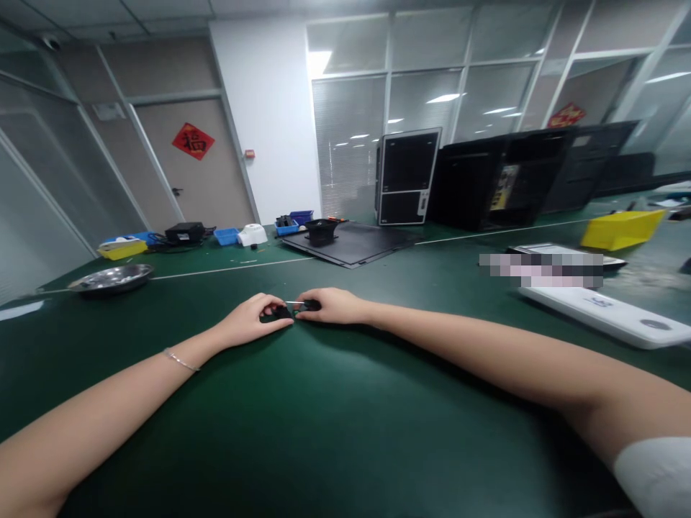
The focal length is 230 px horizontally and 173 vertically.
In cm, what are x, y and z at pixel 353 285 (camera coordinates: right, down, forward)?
(1.5, 7.9, 51.5)

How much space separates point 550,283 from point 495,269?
91 mm

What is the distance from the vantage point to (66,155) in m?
1.729

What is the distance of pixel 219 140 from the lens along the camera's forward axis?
2382mm

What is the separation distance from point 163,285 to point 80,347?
1.154ft

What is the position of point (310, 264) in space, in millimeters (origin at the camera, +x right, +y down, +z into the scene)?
(-97, 19, 618)

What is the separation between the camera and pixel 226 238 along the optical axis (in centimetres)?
85.9

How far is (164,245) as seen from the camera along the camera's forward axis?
33.47 inches

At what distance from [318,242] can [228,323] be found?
0.521 meters

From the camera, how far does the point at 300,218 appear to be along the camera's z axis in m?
1.015

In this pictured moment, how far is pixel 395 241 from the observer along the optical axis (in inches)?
31.70

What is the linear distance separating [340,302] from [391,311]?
73 millimetres

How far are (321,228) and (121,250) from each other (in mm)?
808

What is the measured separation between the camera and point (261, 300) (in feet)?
1.199

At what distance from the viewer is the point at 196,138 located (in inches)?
89.92

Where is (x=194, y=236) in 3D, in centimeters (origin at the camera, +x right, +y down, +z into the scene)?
(-68.1, -13.6, 90.8)

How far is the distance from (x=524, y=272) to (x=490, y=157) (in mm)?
457

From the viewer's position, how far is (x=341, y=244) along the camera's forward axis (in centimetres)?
76.8
